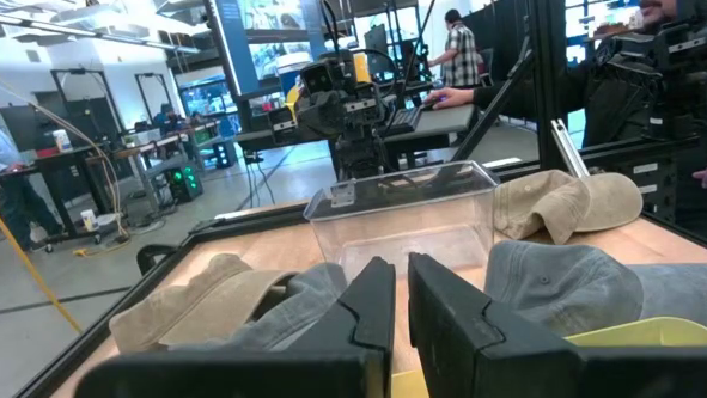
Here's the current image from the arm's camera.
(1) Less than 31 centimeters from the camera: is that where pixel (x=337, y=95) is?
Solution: no
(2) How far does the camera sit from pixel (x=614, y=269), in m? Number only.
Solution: 0.314
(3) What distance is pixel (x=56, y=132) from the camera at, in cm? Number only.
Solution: 376.0
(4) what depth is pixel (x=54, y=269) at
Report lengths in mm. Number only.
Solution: 3495
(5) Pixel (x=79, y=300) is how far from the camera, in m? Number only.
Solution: 2.763
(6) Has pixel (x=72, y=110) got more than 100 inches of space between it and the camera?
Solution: yes
